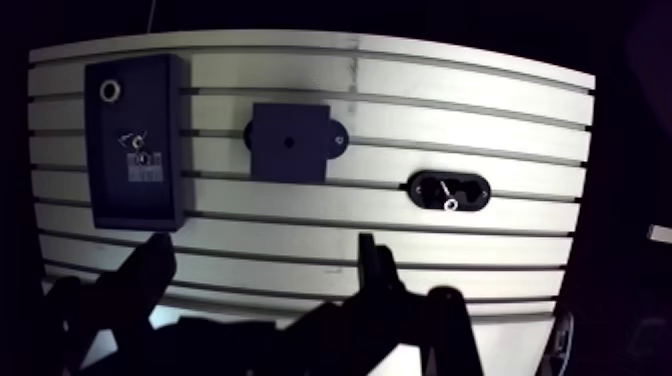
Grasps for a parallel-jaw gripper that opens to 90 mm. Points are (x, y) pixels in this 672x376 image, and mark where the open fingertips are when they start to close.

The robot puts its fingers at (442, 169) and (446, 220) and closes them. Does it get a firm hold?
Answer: Yes

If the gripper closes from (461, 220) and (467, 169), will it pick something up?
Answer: Yes

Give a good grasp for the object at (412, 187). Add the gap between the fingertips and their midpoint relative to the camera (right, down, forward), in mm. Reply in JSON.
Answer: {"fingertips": [[451, 217], [459, 170]], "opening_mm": 56, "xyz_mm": [142, -4, 424]}

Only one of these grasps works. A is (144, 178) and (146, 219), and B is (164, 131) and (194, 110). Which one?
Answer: B

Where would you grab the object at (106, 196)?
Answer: [[129, 189], [134, 239]]

